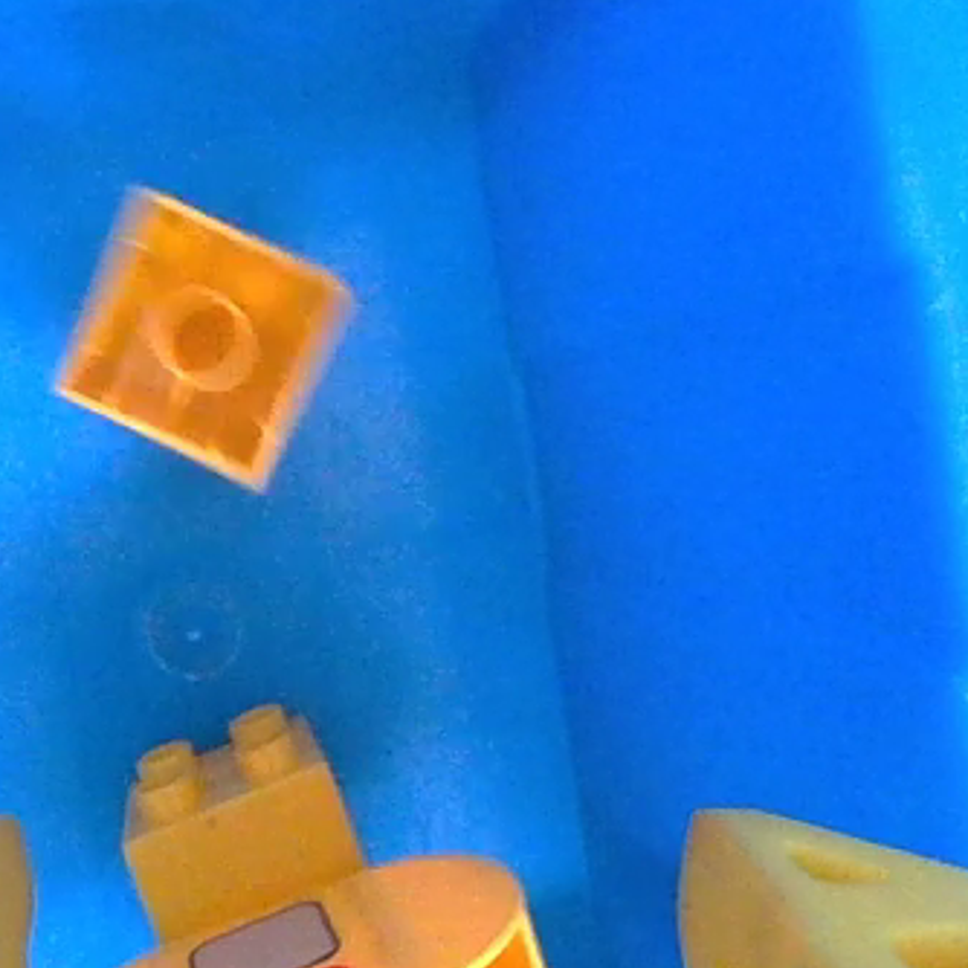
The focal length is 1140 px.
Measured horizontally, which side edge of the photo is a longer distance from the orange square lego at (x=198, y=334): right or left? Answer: right
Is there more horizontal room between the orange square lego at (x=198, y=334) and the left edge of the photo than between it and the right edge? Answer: no
